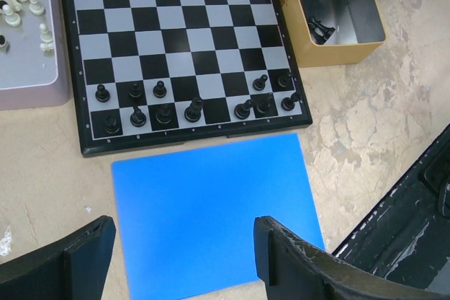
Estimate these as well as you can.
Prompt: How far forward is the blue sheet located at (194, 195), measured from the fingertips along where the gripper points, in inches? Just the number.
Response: 5.3

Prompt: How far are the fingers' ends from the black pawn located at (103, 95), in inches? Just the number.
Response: 9.6

